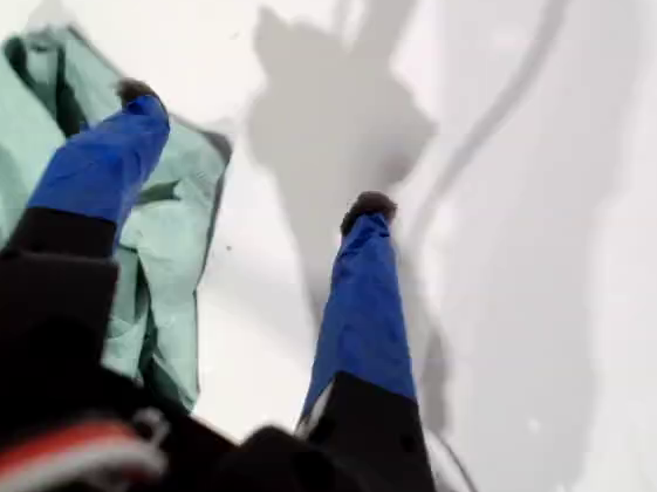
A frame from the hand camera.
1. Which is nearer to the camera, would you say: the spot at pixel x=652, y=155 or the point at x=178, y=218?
spot at pixel x=652, y=155
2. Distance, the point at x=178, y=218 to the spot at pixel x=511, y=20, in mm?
189
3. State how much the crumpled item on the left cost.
Can't tell from a photo.
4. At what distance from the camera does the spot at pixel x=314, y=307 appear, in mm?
318
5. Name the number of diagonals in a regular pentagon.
Five.
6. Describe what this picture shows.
A gripper with blue-wrapped, dark-tipped fingers is over a white surface marked by grey shadows, with a crumpled pale green item at the left.
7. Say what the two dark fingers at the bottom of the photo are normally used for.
Gripping and picking things up.
